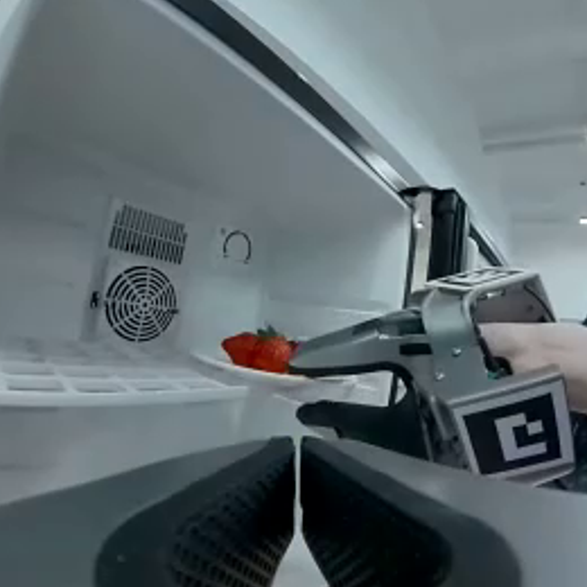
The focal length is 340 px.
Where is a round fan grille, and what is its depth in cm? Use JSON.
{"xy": [141, 301], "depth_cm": 33.8}
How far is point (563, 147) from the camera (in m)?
3.46
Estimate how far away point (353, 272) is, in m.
0.39
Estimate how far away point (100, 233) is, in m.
0.31
